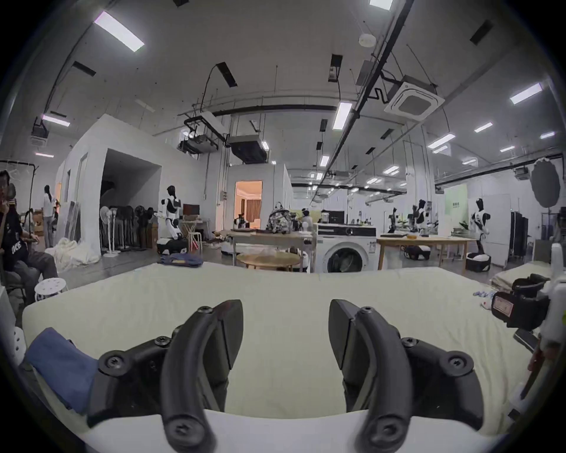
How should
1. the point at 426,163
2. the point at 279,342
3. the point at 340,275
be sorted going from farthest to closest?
the point at 426,163
the point at 340,275
the point at 279,342

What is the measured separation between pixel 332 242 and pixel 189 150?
6.185 m

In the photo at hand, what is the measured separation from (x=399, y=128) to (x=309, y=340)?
27.693ft

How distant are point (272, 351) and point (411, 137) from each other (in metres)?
8.150

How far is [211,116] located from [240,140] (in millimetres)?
1576

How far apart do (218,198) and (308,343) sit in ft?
20.512

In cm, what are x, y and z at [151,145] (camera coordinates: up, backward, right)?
(226.2, -335.4, -367.2)

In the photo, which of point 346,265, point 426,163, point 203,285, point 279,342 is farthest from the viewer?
point 426,163

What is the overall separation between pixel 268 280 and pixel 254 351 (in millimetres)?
515

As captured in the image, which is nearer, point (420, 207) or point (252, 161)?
point (420, 207)

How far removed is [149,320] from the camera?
0.338m

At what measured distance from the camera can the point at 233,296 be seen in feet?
1.995

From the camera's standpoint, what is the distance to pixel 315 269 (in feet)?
4.912

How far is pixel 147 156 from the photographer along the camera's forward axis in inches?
130.67

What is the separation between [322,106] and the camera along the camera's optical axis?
3.394 meters

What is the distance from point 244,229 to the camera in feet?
5.917

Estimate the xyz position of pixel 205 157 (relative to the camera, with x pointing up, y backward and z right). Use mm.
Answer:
(2756, -5805, -3084)

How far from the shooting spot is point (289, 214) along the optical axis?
1763mm

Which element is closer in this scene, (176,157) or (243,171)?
(176,157)

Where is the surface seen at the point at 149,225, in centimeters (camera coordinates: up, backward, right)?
(4.9, -363.8, -362.2)

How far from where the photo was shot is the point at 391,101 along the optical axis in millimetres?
2245

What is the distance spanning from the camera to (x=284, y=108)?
11.676 ft
